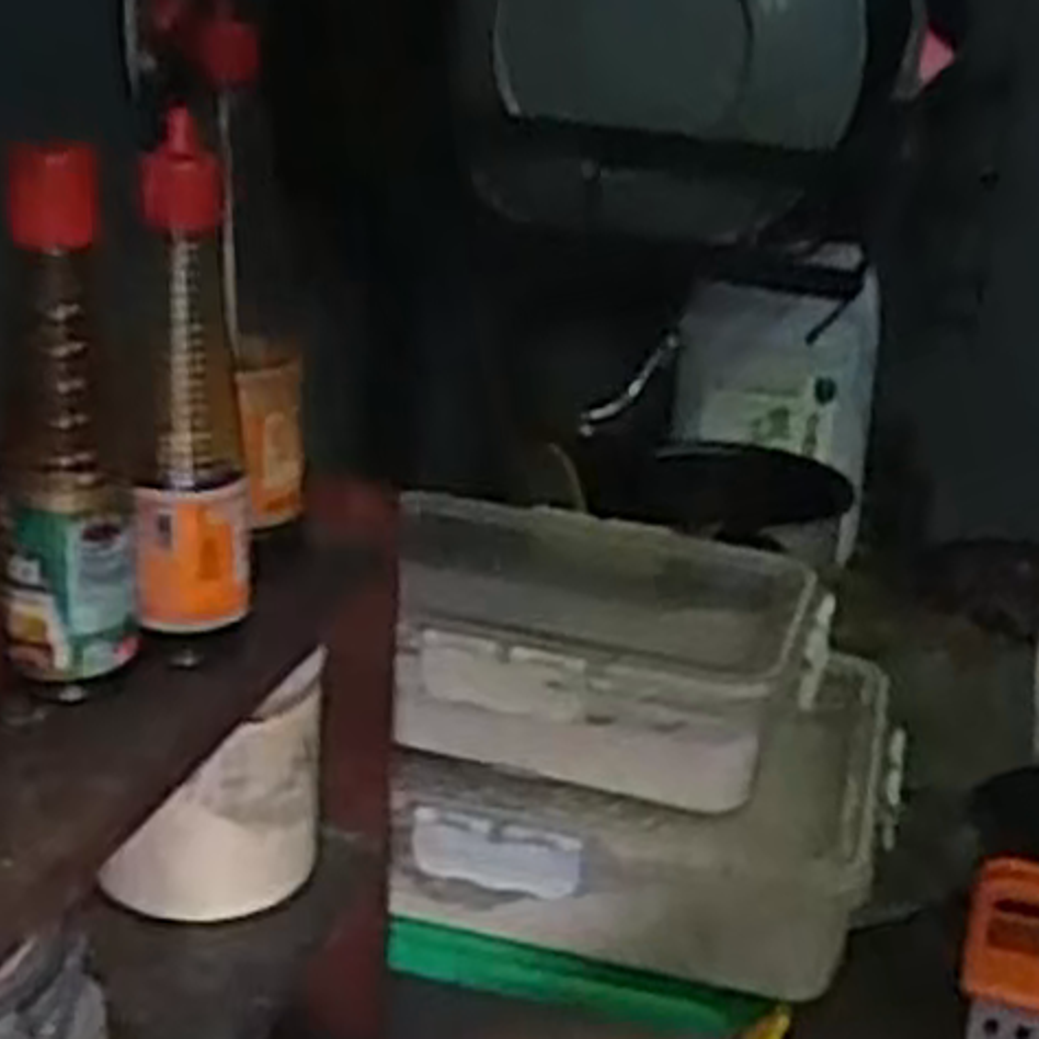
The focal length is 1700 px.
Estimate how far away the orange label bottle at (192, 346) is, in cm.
50.7
